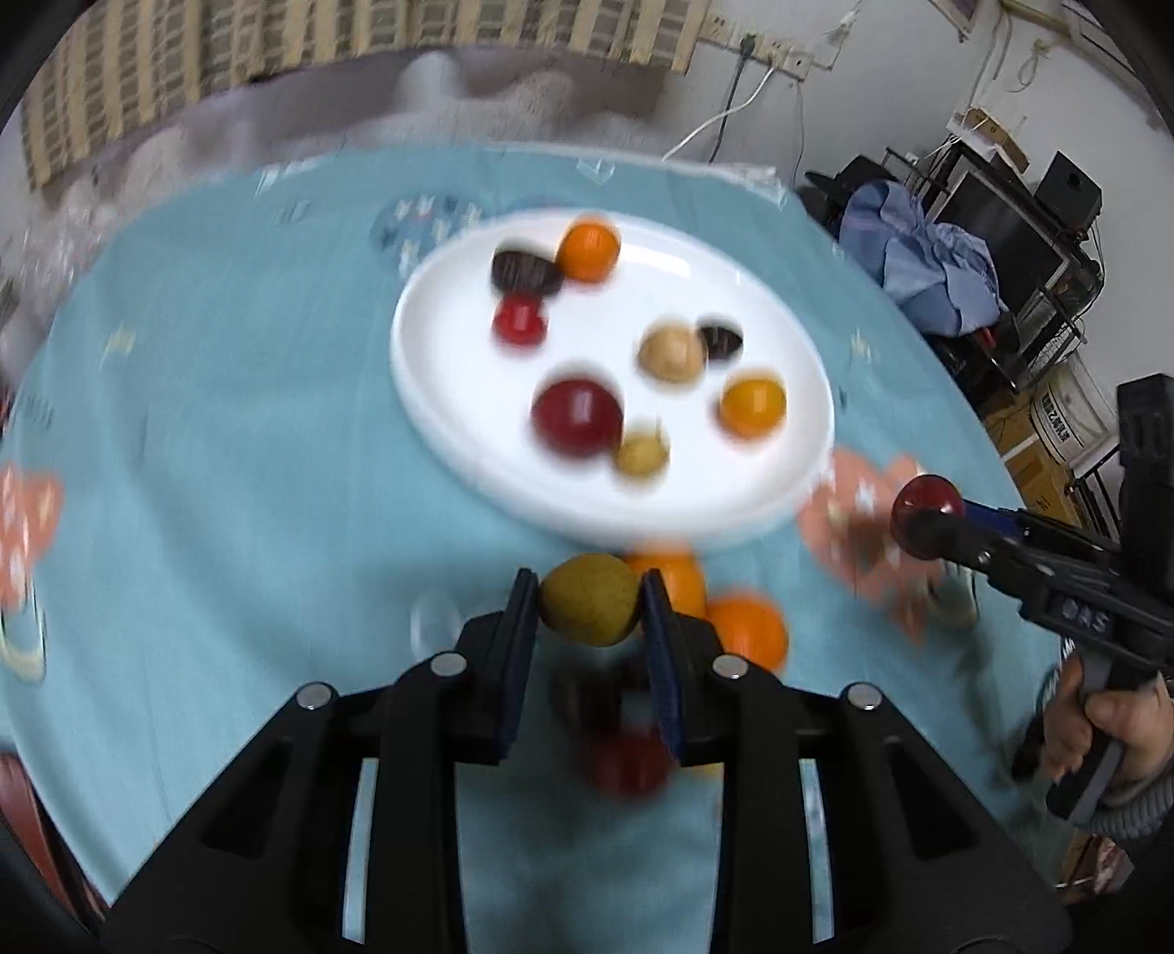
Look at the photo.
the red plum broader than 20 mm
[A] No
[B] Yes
B
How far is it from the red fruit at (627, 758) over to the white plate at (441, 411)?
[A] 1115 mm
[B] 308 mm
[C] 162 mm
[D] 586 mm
C
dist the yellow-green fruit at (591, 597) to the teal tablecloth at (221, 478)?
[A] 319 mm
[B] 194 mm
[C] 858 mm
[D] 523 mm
B
